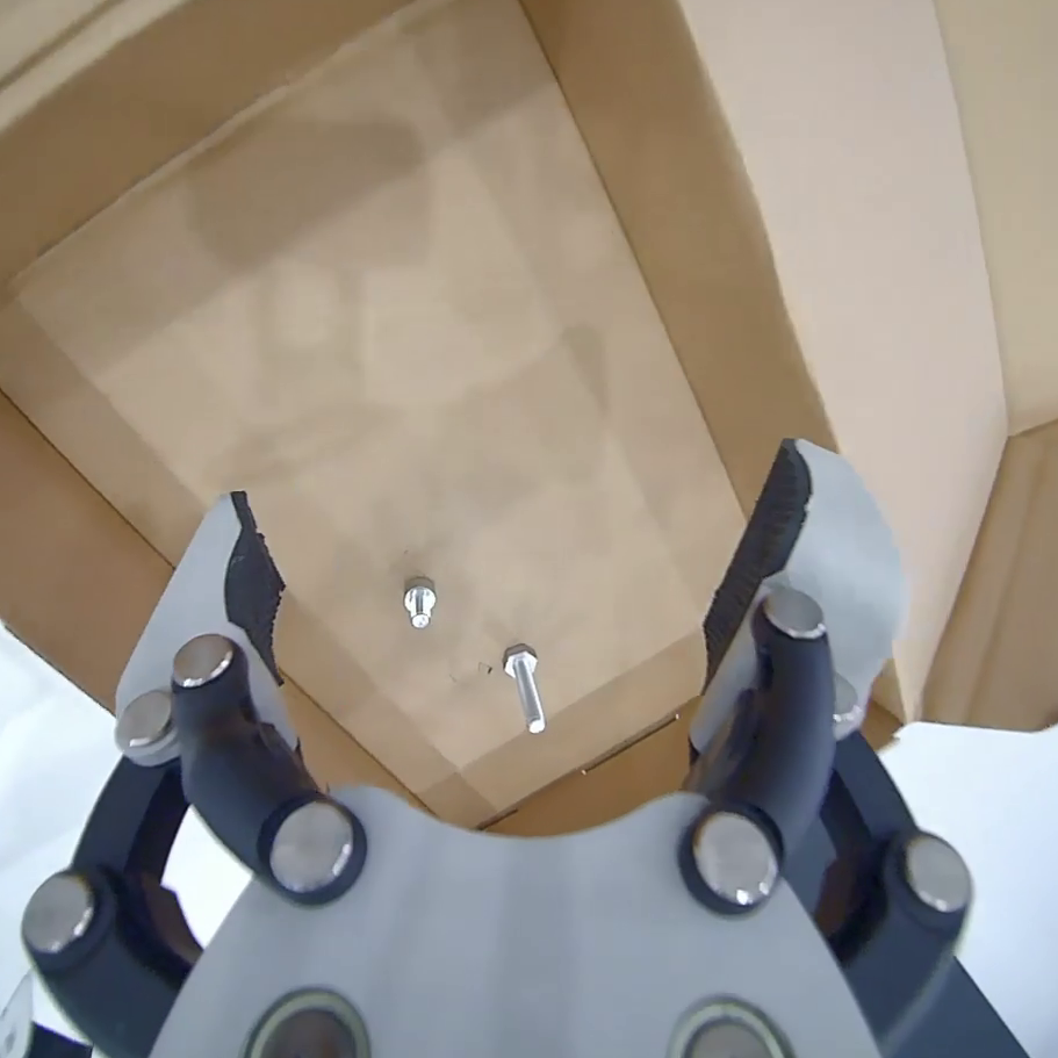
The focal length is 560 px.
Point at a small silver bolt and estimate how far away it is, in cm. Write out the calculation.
Position in the image: (518, 663)
Edges: (517, 645), (529, 732)
Size in the image = sqrt((529 - 517)**2 + (732 - 645)**2) = 88 px
True size ~ 3.8 cm
Distance = focal length * true size / size in the image = 560 * 3.8 / 88 = 24.2 cm
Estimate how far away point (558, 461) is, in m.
0.220
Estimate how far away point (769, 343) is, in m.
0.159
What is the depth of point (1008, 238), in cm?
26.1
